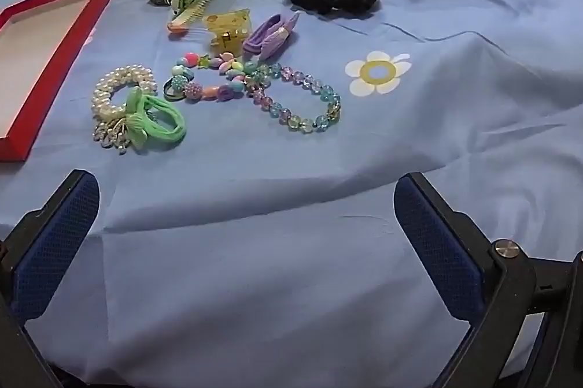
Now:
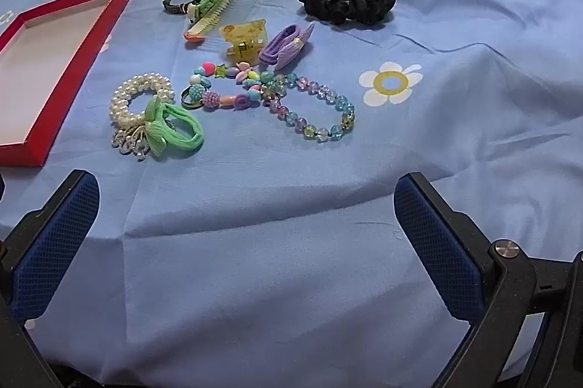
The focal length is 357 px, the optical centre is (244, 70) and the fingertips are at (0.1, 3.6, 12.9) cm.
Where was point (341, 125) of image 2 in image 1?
[327, 116]
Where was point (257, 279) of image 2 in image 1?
[241, 275]
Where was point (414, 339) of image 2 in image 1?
[406, 338]
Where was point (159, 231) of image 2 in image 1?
[140, 226]
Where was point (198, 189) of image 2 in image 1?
[180, 182]
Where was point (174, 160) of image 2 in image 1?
[156, 153]
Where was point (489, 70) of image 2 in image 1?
[480, 59]
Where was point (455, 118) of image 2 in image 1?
[445, 107]
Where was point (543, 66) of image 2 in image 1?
[536, 54]
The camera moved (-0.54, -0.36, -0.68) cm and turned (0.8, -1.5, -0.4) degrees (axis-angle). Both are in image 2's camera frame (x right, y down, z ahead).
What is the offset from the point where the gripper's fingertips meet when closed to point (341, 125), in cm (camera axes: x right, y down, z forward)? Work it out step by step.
Same point in image 1: (327, 116)
Lens distortion: small
With the camera's turn undone = (327, 116) rotated by (-0.8, 1.5, 0.4) degrees = (337, 122)
Parallax in x = 337 - 341 = -4 px, too small to triangulate
Depth ~ 22.3 cm
Right of the camera ~ 6.3 cm
Down from the camera ~ 3.6 cm
Offset = (right, down, depth) - fingertips = (6.3, 3.6, 22.3) - (0.1, 3.6, 12.9) = (6.2, 0.0, 9.4) cm
Between the fingers? no
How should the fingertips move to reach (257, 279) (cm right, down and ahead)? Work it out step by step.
Same point in image 1: (241, 275)
Lens distortion: too large to triangulate
Depth ~ 16.3 cm
Right of the camera ~ 0.7 cm
Down from the camera ~ 10.9 cm
Offset = (right, down, depth) - fingertips = (0.7, 10.9, 16.3) - (0.1, 3.6, 12.9) = (0.6, 7.3, 3.4) cm
Between the fingers? no
